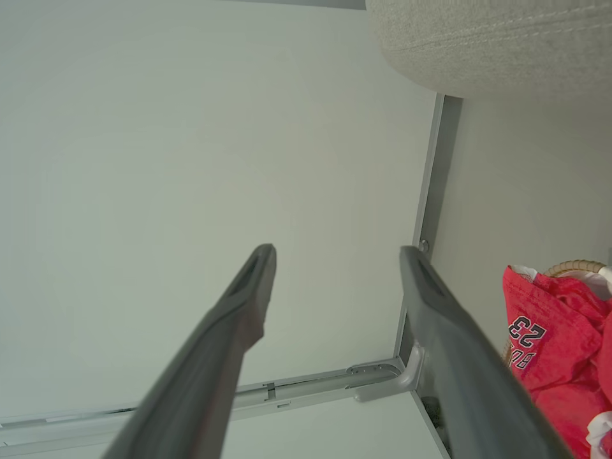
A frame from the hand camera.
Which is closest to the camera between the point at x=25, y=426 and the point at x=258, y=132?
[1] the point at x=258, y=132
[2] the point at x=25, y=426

1

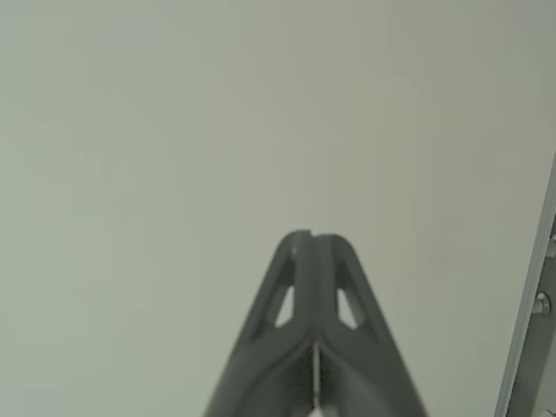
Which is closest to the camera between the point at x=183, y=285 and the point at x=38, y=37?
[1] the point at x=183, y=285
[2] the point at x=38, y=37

2

